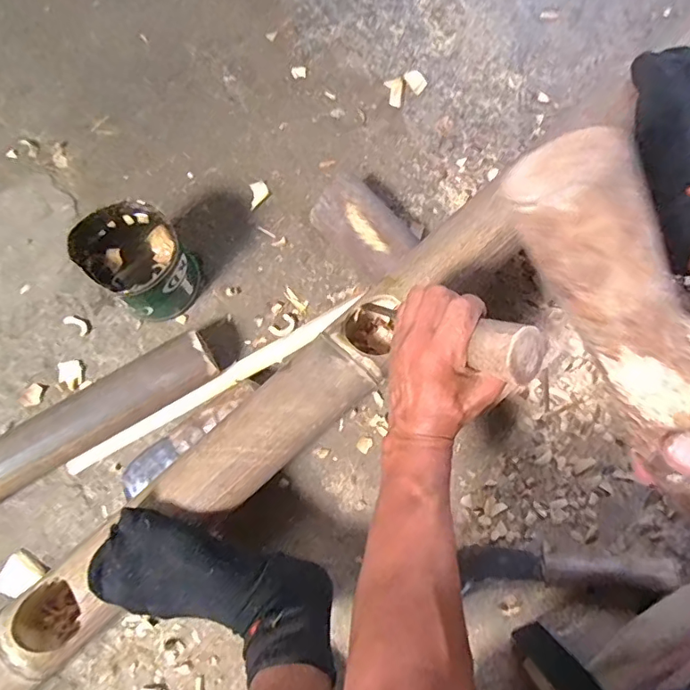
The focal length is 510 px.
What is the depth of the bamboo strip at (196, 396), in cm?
60.2
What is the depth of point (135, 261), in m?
0.52
